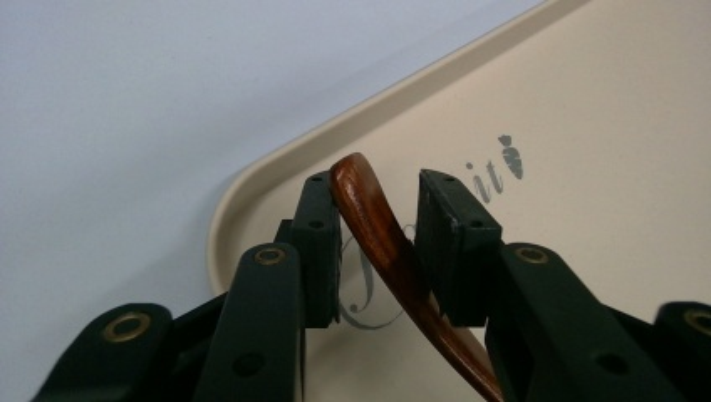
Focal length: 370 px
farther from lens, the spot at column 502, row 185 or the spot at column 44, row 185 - The spot at column 502, row 185.
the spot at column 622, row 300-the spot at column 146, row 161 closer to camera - The spot at column 146, row 161.
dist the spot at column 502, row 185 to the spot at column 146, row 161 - 134 mm.
